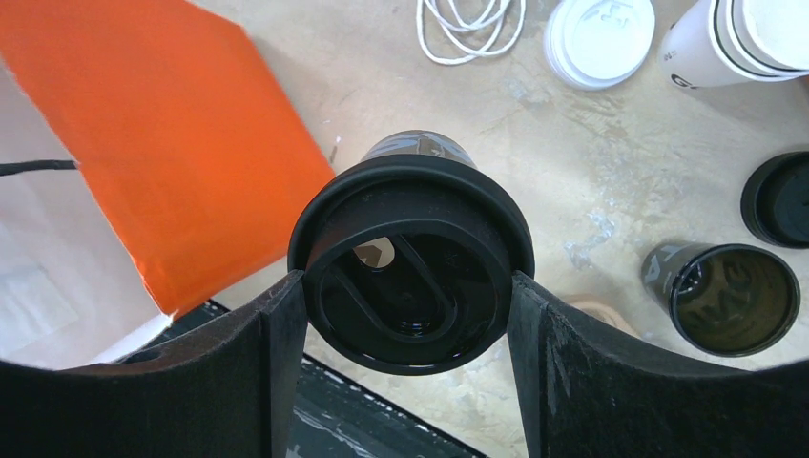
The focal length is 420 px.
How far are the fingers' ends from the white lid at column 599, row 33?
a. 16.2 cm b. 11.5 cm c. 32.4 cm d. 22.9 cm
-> c
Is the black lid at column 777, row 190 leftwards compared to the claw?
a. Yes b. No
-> b
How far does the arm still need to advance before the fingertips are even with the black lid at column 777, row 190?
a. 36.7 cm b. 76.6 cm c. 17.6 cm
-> c
